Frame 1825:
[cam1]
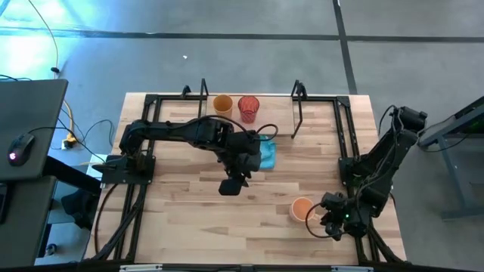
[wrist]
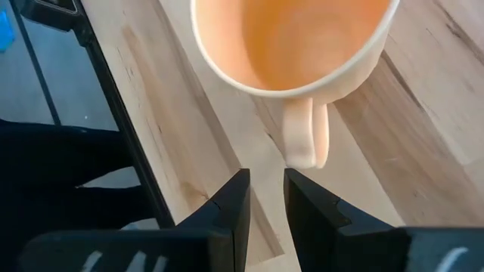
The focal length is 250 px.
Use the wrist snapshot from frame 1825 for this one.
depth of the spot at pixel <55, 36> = 174 centimetres
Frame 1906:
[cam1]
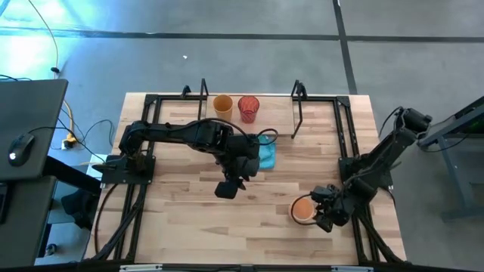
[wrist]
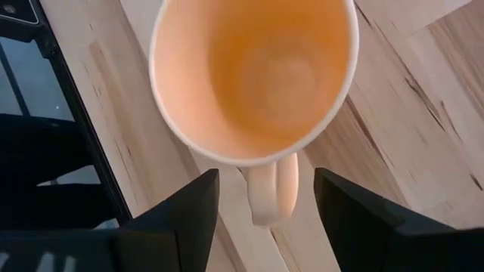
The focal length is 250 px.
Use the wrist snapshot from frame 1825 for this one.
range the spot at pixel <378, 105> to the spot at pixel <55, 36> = 226 centimetres
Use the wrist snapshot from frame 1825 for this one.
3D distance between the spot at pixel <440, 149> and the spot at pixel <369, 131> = 4 centimetres
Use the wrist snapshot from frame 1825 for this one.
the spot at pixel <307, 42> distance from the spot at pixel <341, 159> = 9 centimetres
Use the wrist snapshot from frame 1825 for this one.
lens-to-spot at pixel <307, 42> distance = 18 centimetres
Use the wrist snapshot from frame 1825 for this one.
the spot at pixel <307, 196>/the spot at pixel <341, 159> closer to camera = The spot at pixel <307, 196>
